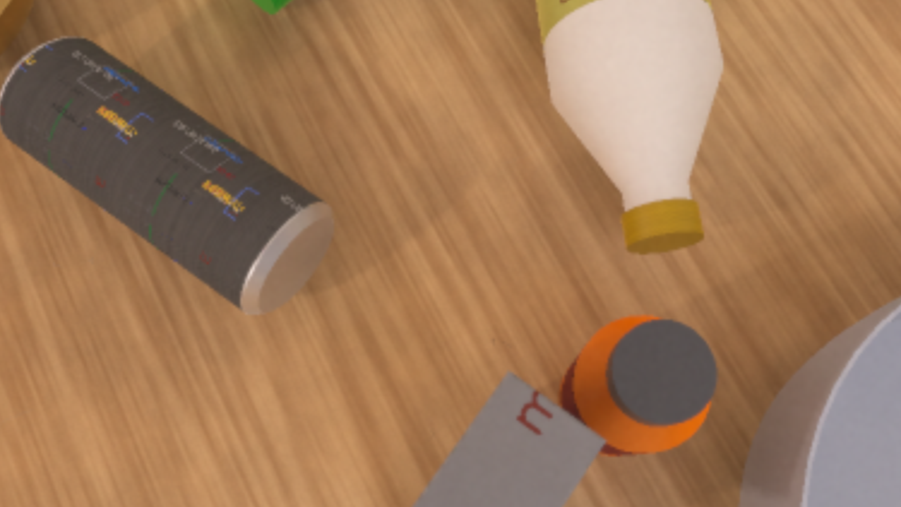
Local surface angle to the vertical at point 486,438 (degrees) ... 90
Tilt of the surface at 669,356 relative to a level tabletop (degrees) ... 0
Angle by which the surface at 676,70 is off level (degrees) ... 31
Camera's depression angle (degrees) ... 75
